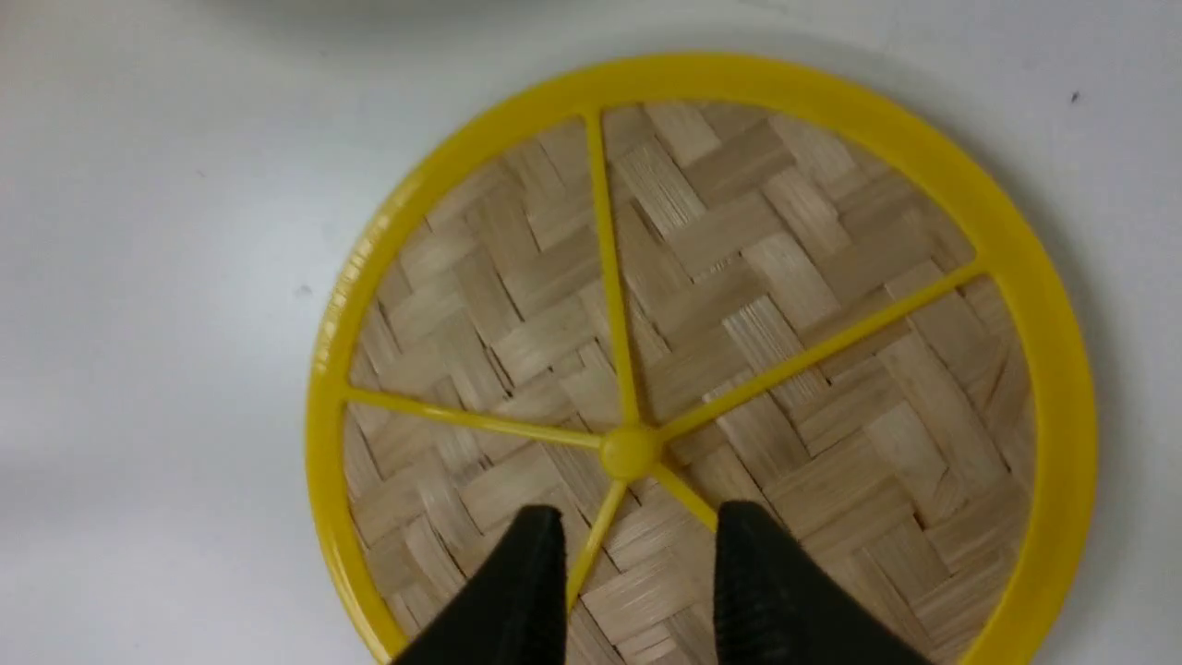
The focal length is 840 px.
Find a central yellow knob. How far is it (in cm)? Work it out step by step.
Location: (630, 453)
Opposite edges: (602, 462), (659, 443)
Size in the image = √((659 − 602)² + (462 − 443)²) = 60 px
Actual size ≈ 1.5 cm
Distance from the camera = focal length × actual size / size in the image = 840 × 1.5 / 60 = 21.0 cm
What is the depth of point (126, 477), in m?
0.298
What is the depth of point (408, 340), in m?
0.246
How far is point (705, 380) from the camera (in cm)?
21.8
